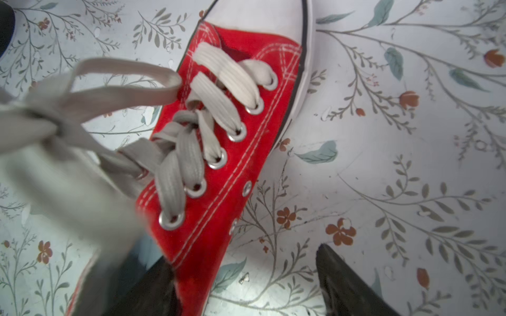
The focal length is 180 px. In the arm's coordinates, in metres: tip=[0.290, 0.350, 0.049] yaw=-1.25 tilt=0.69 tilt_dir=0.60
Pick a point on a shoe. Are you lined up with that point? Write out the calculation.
Shoe: pixel (239, 86)
Going straight down, the gripper lands at: (261, 240)
Offset right in the image ≈ -0.002 m
Offset up in the image ≈ 0.082 m
Image right, in the arm's axes = (cos(yaw), sin(yaw)) = (cos(-1.25), sin(-1.25)) = (0.315, -0.949)
Image up, in the arm's axes = (-sin(yaw), cos(yaw)) = (0.949, 0.315)
Move = offset right · image right + offset up · image up = -0.002 · (0.315, -0.949) + 0.082 · (0.949, 0.315) = (0.077, 0.028) m
Goal = tip + move = (0.290, 0.350) + (0.077, 0.028) = (0.367, 0.378) m
Length of the move = √(0.077² + 0.028²) = 0.082 m
Lined up (within 0.02 m)? 0.082 ≥ 0.02, so no
